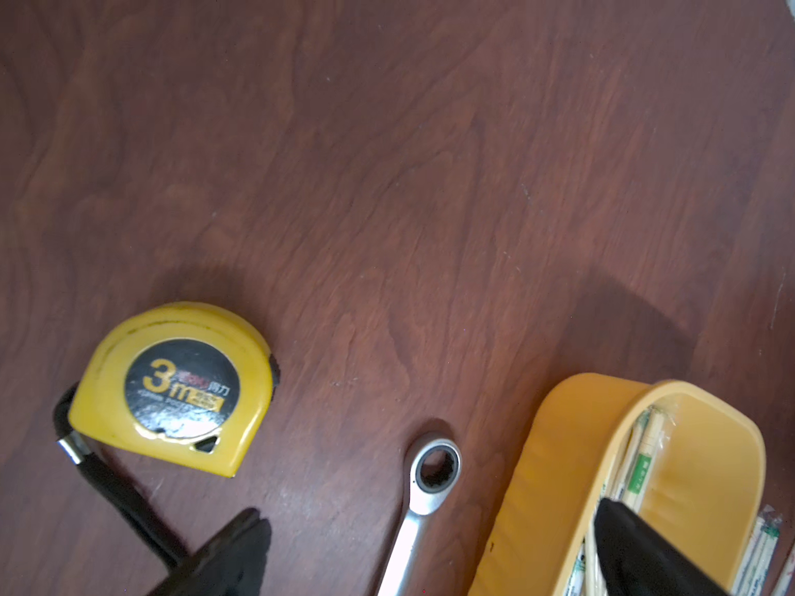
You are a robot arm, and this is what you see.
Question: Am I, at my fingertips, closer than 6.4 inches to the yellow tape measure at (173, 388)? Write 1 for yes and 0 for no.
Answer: 1

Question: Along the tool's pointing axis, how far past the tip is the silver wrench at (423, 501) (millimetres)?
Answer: Something like 63 millimetres.

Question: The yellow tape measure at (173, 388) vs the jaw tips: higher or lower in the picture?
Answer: In the picture, the yellow tape measure at (173, 388) appears higher than the jaw tips.

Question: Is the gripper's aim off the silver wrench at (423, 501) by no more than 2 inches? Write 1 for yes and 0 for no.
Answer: 0

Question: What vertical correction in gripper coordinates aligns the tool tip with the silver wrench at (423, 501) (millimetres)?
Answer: Shift 82 millimetres down.

